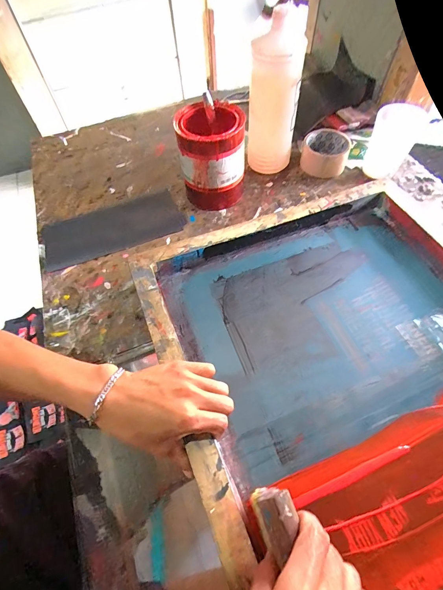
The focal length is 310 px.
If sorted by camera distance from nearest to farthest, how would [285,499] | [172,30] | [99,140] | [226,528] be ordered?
[285,499]
[226,528]
[99,140]
[172,30]

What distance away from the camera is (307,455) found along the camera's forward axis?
33.8 centimetres

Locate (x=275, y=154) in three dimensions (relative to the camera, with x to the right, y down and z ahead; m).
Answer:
(0.102, -0.267, 0.586)

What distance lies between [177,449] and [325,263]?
1.098 feet

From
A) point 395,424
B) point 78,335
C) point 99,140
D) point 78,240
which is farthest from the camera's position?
point 99,140

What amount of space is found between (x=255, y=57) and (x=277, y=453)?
0.57 meters

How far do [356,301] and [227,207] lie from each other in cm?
27.9

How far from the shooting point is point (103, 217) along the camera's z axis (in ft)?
1.89

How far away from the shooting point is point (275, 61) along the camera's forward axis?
1.537 feet

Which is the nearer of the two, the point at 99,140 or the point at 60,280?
the point at 60,280

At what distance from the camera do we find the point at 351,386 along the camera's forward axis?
379 mm

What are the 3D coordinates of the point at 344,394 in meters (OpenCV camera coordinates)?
(0.148, 0.120, 0.373)

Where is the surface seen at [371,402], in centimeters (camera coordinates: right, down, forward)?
(17.7, 12.7, 36.7)

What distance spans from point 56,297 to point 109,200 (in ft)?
0.75

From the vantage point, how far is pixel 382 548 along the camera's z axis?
299 millimetres

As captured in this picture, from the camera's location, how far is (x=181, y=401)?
275 millimetres

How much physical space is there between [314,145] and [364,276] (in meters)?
0.32

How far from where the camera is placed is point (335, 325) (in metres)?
0.42

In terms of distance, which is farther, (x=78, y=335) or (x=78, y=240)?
(x=78, y=240)

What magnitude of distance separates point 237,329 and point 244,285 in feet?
0.23

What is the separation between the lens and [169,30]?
1.41 m

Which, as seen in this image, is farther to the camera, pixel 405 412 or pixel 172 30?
pixel 172 30

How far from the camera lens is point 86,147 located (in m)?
0.68
